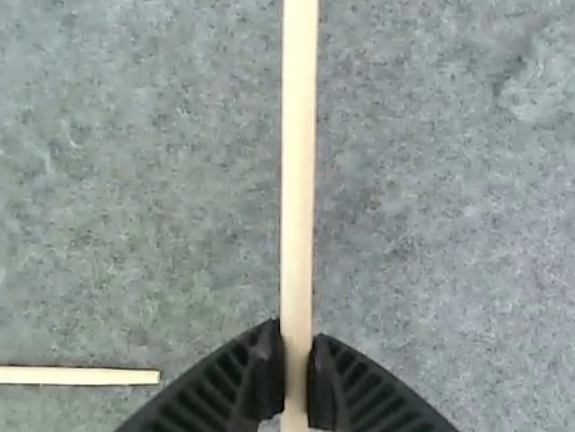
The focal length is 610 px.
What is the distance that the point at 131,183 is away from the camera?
227 millimetres

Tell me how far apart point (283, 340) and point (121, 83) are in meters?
0.143

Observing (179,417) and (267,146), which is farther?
(267,146)

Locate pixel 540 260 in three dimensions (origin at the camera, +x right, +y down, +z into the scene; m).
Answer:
(0.095, 0.017, 0.227)

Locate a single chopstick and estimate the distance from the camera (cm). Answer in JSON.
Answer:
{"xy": [301, 129], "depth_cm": 12.3}

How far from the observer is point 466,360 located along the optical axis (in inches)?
8.58

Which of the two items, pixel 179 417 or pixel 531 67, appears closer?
pixel 179 417

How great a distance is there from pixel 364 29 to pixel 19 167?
13.8 cm

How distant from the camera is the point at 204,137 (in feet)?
0.759

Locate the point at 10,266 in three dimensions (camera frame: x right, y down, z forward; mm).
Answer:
(-96, 17, 219)

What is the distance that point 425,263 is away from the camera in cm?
22.5

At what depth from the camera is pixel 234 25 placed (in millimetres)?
241

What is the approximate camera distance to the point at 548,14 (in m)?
0.248

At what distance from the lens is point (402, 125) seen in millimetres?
236

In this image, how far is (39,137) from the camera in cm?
22.9

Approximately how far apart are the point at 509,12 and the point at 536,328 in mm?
126

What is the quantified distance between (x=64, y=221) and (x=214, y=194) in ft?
0.174
